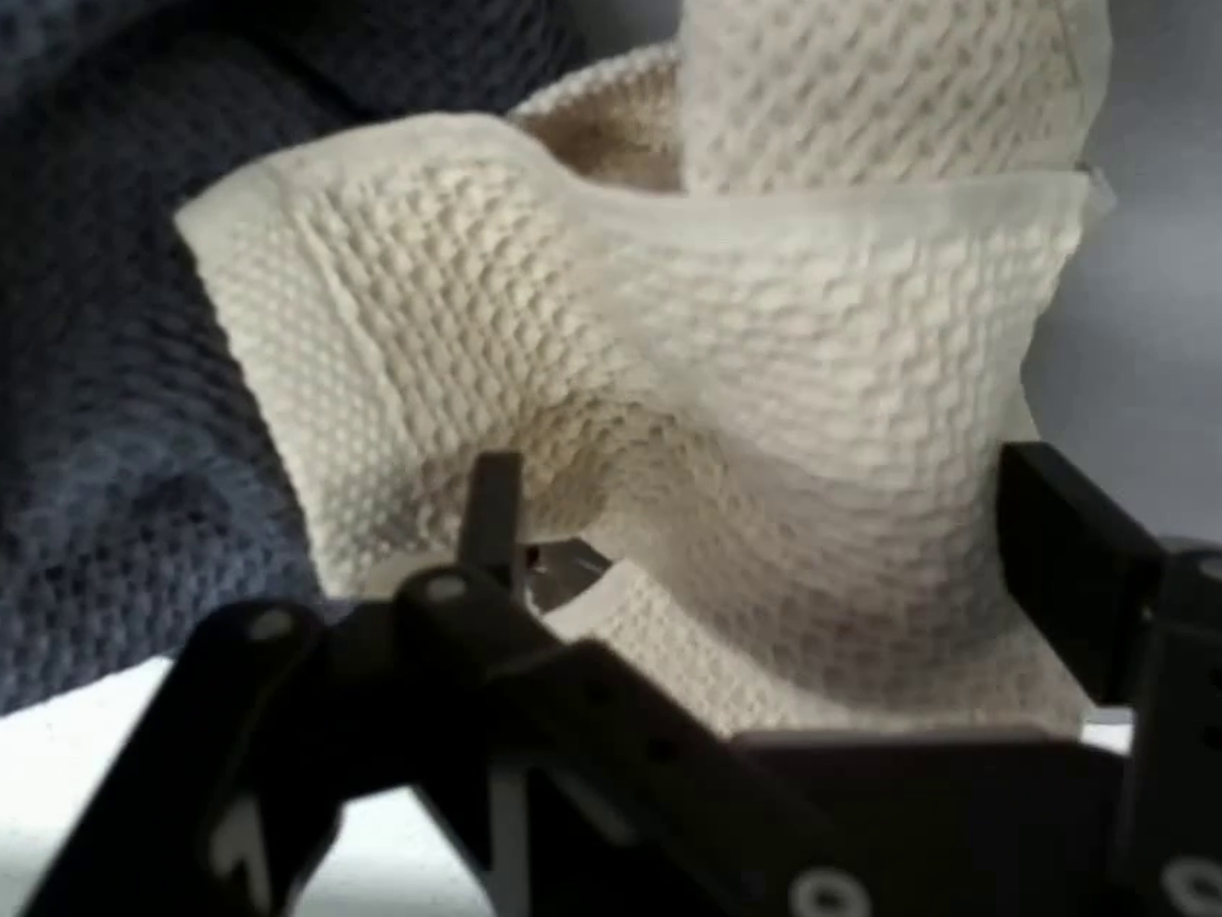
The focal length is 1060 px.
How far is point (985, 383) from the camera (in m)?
0.135
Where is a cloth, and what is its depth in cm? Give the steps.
Pixel: (694, 284)
Endpoints: (216, 302), (1046, 302)
Size in the image = 1046 − 216 = 830 px
Actual size ≈ 11.0 cm
Depth = focal length × actual size / size in the image = 1060 × 11.0 / 830 = 14.0 cm
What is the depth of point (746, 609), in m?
0.158
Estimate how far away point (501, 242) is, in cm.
14.5
